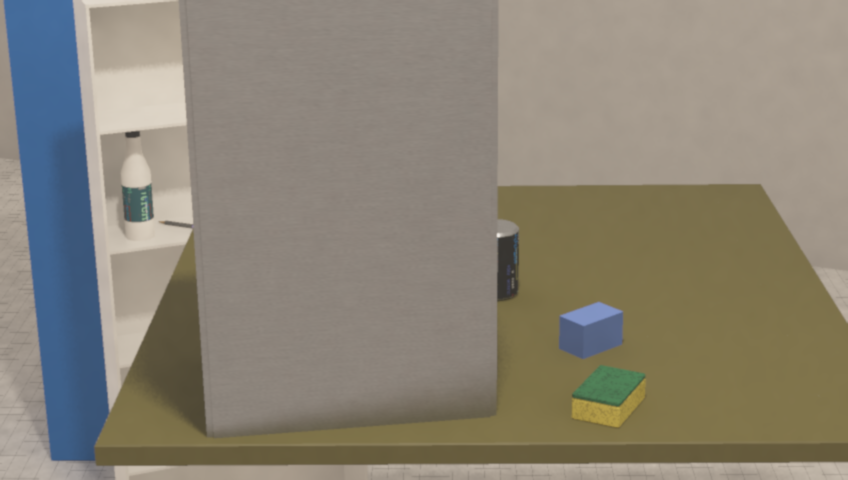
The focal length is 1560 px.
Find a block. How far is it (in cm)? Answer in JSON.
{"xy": [590, 330], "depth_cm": 217.7}
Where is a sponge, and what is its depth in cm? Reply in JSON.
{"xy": [608, 396], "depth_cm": 198.7}
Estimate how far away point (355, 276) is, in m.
1.92
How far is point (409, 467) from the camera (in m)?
3.85
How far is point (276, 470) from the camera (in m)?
3.61
